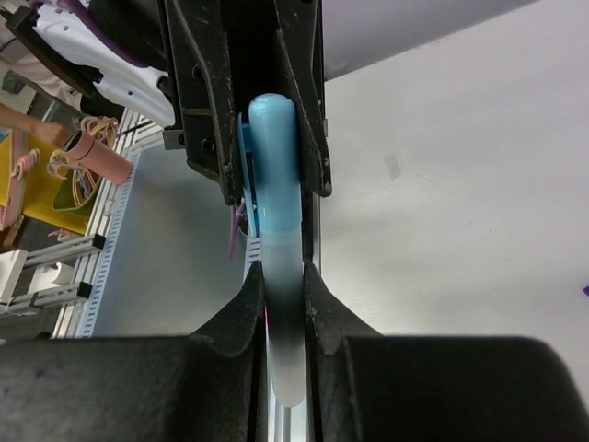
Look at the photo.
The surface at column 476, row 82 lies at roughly 523 mm from the camera.
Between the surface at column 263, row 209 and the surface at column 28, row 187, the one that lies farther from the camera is the surface at column 28, row 187.
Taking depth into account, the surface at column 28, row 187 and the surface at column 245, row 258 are 1239 mm apart.
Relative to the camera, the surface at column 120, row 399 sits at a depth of 31 mm.
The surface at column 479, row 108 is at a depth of 503 mm.
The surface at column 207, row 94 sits 153 mm from the camera.
